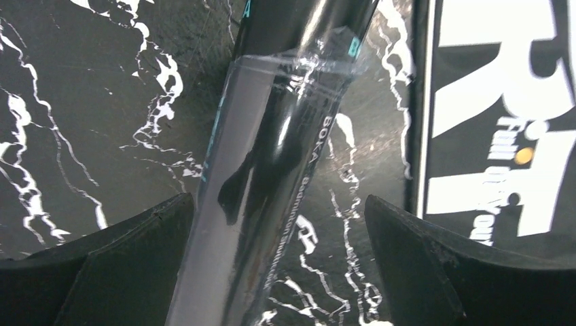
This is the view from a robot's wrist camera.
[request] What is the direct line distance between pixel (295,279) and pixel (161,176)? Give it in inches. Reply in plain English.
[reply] They're about 5.4 in apart.
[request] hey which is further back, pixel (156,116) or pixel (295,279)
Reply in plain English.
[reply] Pixel (295,279) is the more distant one.
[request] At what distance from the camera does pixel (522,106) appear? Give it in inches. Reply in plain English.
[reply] 7.8 in or so.
